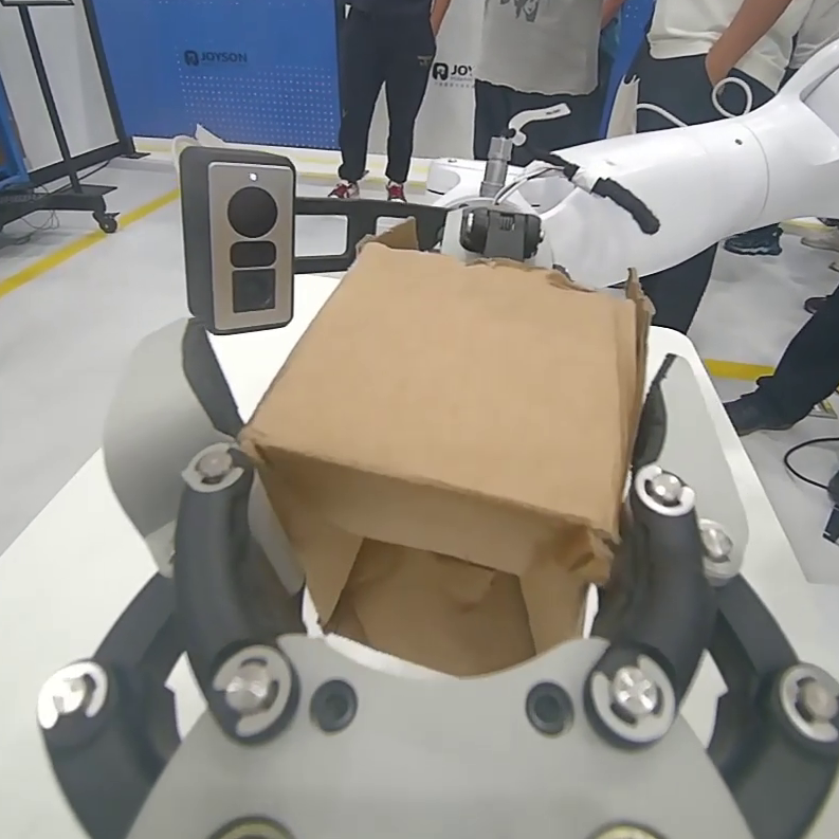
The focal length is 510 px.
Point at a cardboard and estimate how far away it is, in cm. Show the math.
Pixel: (440, 440)
Opposite edges: (261, 403), (621, 499)
Span in the image = sqrt((621 - 261)**2 + (499 - 403)**2) = 373 px
Real span ~ 6.8 cm
Depth = focal length * real span / span in the image = 510 * 6.8 / 373 = 9.3 cm
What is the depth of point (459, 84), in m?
2.67
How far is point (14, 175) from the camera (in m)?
2.42
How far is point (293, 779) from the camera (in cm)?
5.0
